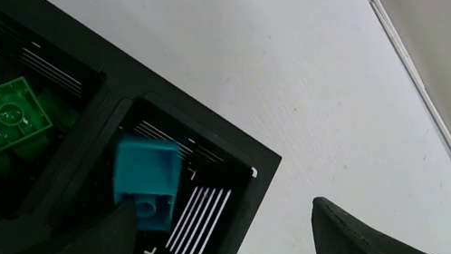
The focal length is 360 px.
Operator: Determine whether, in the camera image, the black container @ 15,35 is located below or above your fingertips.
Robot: The black container @ 15,35 appears above the fingertips in the camera image.
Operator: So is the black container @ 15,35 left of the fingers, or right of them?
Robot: Going by the photo, left.
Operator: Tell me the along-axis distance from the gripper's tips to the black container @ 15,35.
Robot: About 0.078 meters.
